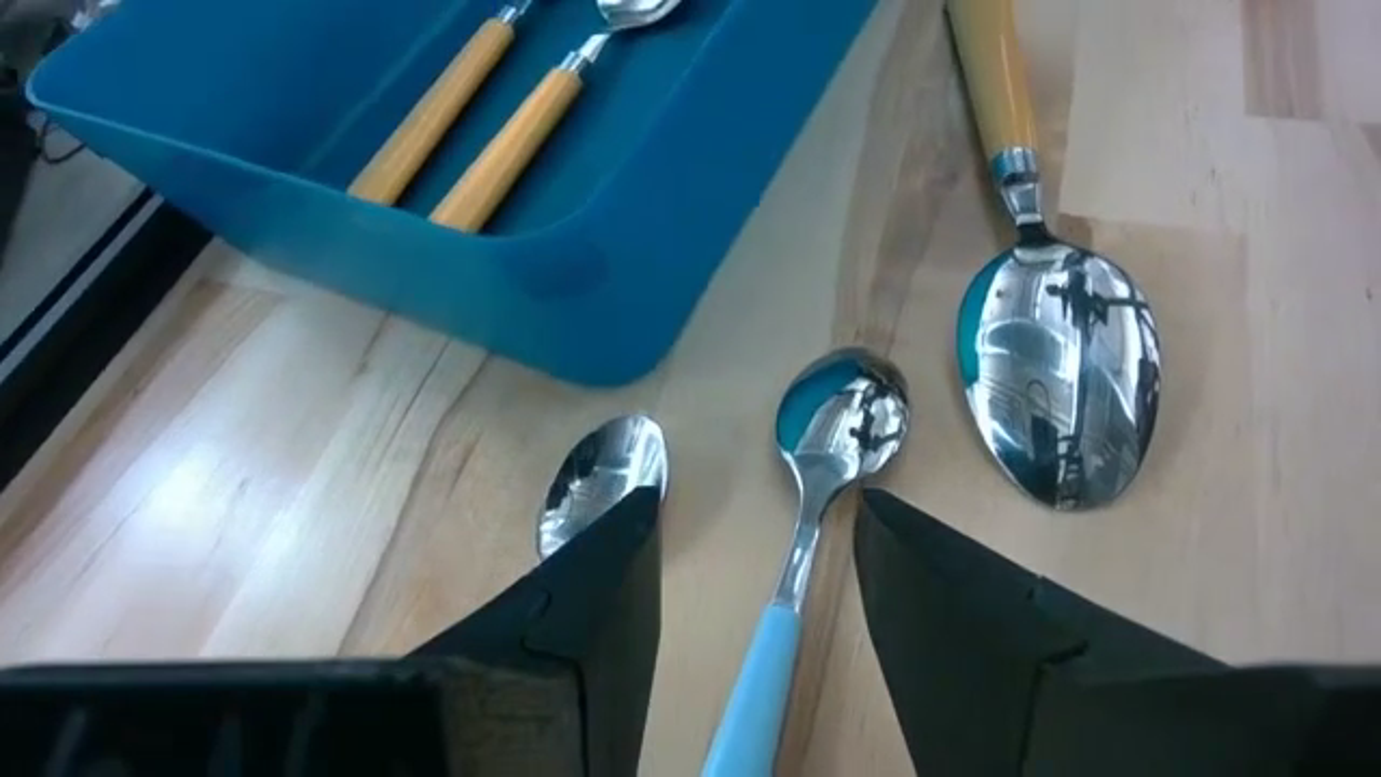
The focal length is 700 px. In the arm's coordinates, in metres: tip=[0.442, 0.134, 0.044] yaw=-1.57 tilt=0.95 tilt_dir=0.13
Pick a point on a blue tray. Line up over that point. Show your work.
Blue tray: pixel (242, 98)
Spot straight below the gripper: (784, 600)
Offset right in the image: about -0.165 m
Offset up in the image: about 0.166 m
Image right, in the arm's axes = (cos(yaw), sin(yaw)) = (cos(-1.57), sin(-1.57)) = (0.001, -1.000)
Image up, in the arm's axes = (-sin(yaw), cos(yaw)) = (1.000, 0.001)
Move = offset right * image right + offset up * image up = -0.165 * (0.001, -1.000) + 0.166 * (1.000, 0.001) = (0.166, 0.165) m
New position = tip + move = (0.442, 0.134) + (0.166, 0.165) = (0.608, 0.299) m
Length of the move = sqrt(0.166^2 + 0.165^2) = 0.234 m
Lined up to begin with (within 0.02 m)? 0.234 >= 0.02, so no
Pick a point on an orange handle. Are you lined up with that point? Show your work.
Orange handle: pixel (385, 175)
Spot straight below the gripper: (784, 600)
Offset right in the image: about -0.121 m
Offset up in the image: about 0.145 m
Image right, in the arm's axes = (cos(yaw), sin(yaw)) = (cos(-1.57), sin(-1.57)) = (0.001, -1.000)
Image up, in the arm's axes = (-sin(yaw), cos(yaw)) = (1.000, 0.001)
Move = offset right * image right + offset up * image up = -0.121 * (0.001, -1.000) + 0.145 * (1.000, 0.001) = (0.145, 0.121) m
New position = tip + move = (0.442, 0.134) + (0.145, 0.121) = (0.587, 0.255) m
Length of the move = sqrt(0.145^2 + 0.121^2) = 0.189 m
Lined up (within 0.02 m)? 0.189 >= 0.02, so no
